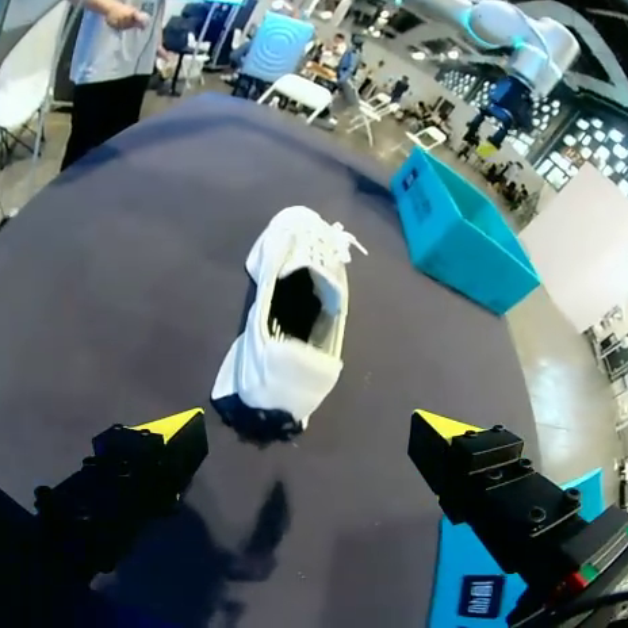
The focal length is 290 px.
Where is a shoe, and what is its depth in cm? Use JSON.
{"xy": [283, 364], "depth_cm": 16.8}
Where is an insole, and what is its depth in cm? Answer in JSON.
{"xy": [295, 306], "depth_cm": 26.7}
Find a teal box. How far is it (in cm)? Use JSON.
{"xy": [463, 245], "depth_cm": 44.7}
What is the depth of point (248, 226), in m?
0.382
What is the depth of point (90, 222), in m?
0.272
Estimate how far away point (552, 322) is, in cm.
339.4
